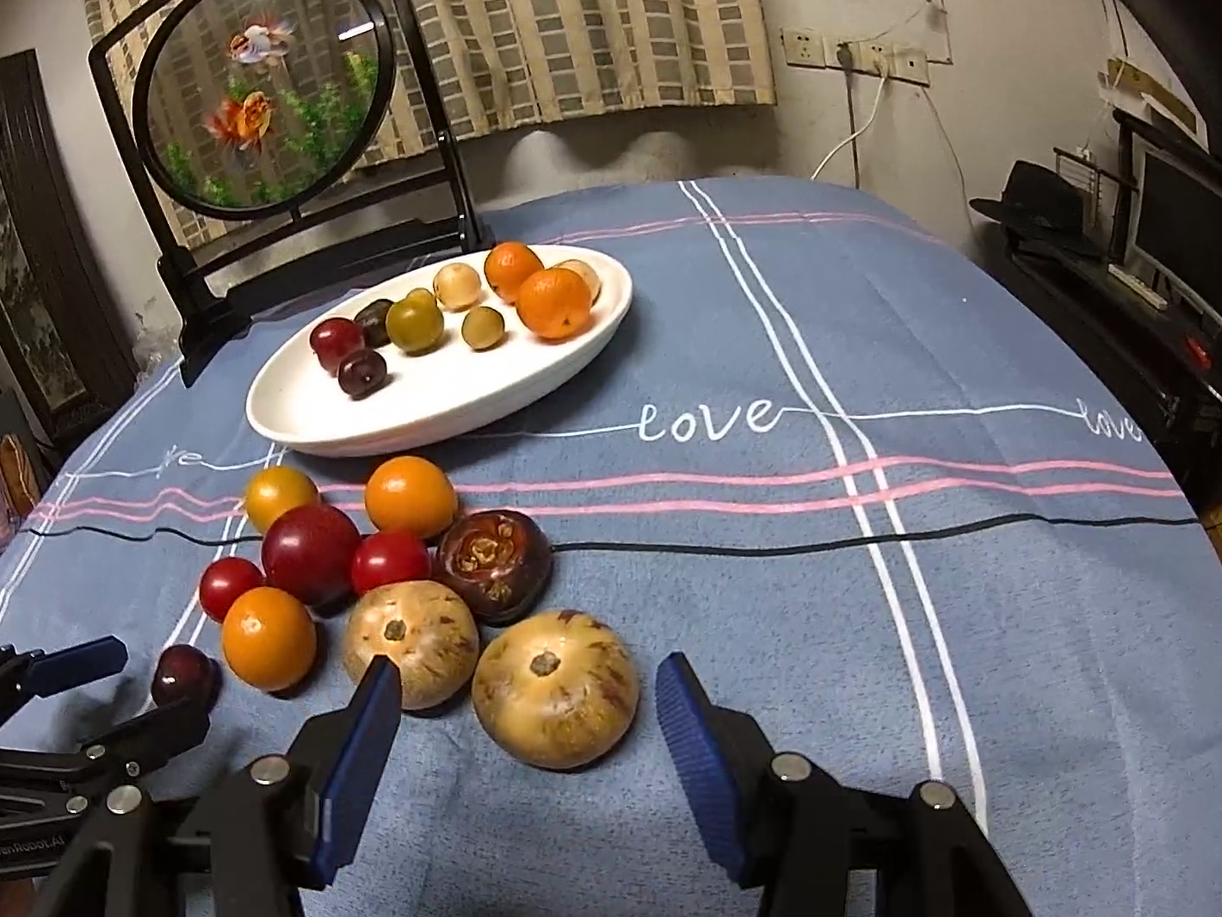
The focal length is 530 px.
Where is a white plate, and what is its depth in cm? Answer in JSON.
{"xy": [282, 398], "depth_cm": 32.4}
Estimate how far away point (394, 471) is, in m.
0.212
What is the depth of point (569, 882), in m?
0.118
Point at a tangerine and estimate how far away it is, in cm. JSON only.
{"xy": [555, 297], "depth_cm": 27.8}
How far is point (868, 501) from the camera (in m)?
0.172
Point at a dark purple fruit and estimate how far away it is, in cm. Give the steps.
Location: (364, 371)
Endpoints: (344, 391), (381, 354)
Size in the image = sqrt((381 - 344)^2 + (391 - 354)^2) = 52 px
True size: about 3.2 cm
Distance from the camera = focal length * true size / size in the image = 530 * 3.2 / 52 = 32.6 cm
